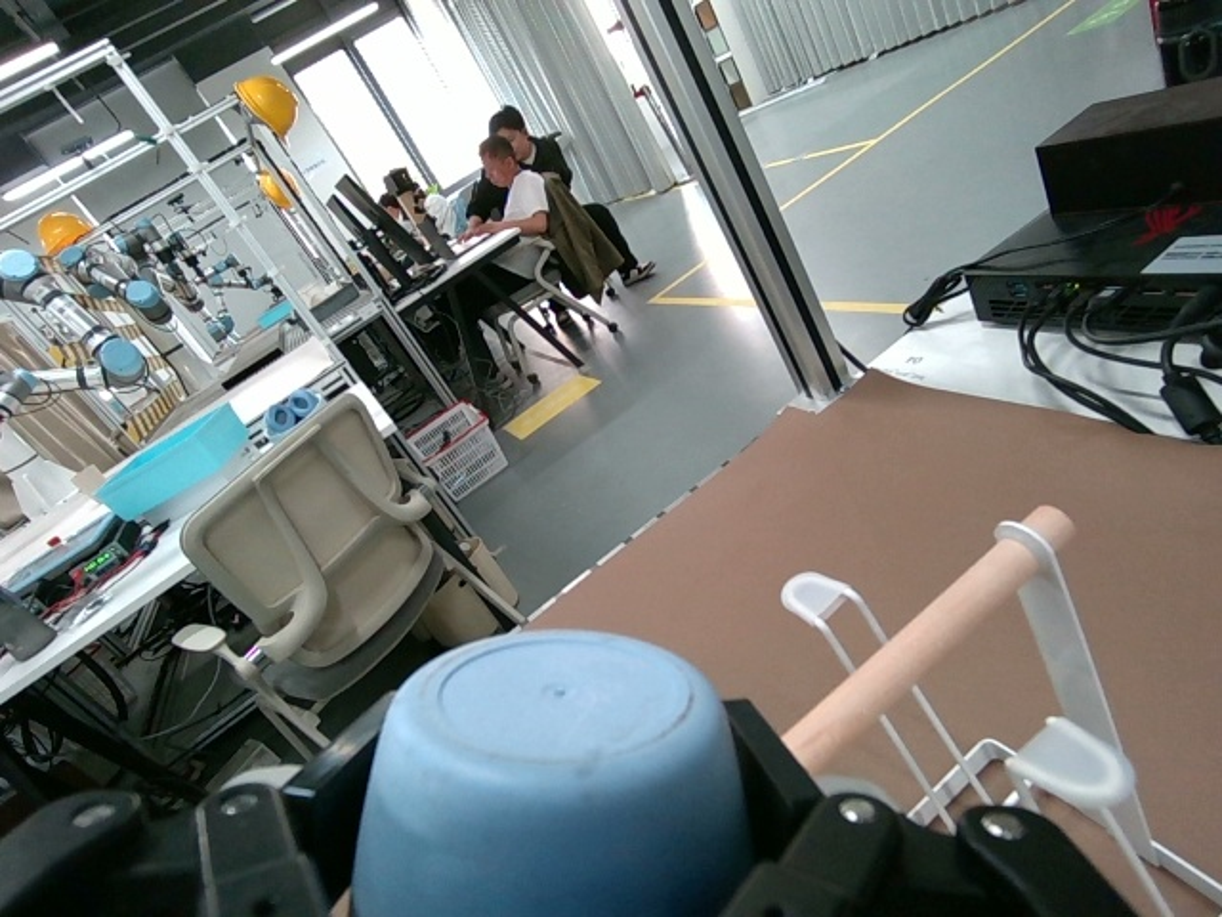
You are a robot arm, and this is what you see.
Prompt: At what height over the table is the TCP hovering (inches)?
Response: 8.8

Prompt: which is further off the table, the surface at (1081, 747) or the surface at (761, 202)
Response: surface at (761, 202)

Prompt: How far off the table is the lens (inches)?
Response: 13.2

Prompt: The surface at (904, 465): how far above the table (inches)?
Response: 0.0

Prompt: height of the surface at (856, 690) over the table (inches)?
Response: 6.6

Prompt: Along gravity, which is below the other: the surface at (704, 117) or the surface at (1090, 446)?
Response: surface at (1090, 446)

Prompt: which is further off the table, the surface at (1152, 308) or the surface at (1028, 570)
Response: surface at (1028, 570)

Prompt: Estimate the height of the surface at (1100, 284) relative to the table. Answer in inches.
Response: 1.4

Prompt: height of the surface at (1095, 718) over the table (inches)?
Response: 3.4

